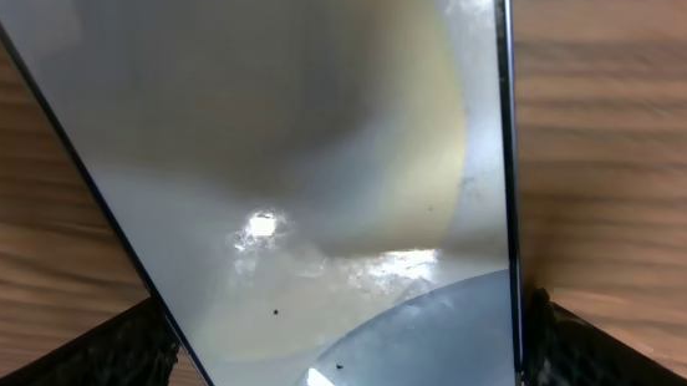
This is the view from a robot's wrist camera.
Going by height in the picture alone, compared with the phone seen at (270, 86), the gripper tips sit lower.
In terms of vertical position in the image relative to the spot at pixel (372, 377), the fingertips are further up.
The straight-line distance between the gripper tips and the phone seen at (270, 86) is 56 mm.
